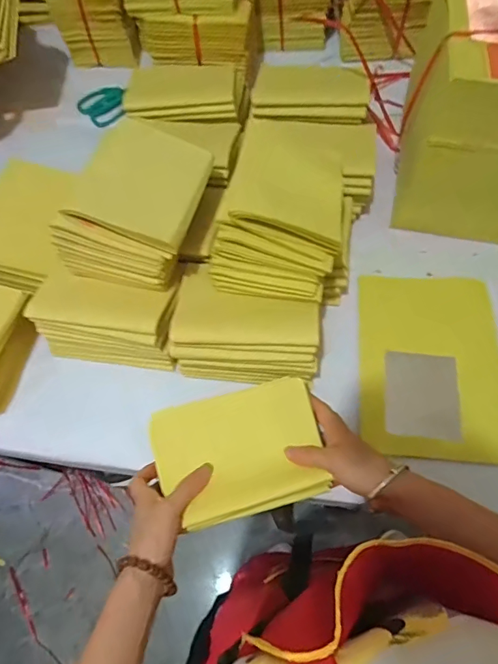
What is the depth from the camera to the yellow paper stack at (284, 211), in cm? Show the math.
Opposite edges: (278, 121), (278, 299)
Actual size across the view: about 19.8 cm
Size in pixels = 299 - 121 = 178 px
Focal length: about 430 px
Depth = focal length * actual size / size in pixels = 430 * 19.8 / 178 = 47.8 cm
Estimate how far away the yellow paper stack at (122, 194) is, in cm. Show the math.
Opposite edges: (152, 126), (95, 279)
Actual size across the view: about 18.2 cm
Size in pixels = sqrt((152 - 95)^2 + (279 - 126)^2) = 163 px
Depth = focal length * actual size / size in pixels = 430 * 18.2 / 163 = 48.0 cm
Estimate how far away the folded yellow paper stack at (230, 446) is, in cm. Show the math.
Opposite edges: (157, 476), (319, 432)
Actual size across the view: about 18.7 cm
Size in pixels = sqrt((319 - 157)^2 + (476 - 432)^2) = 168 px
Depth = focal length * actual size / size in pixels = 430 * 18.7 / 168 = 47.9 cm
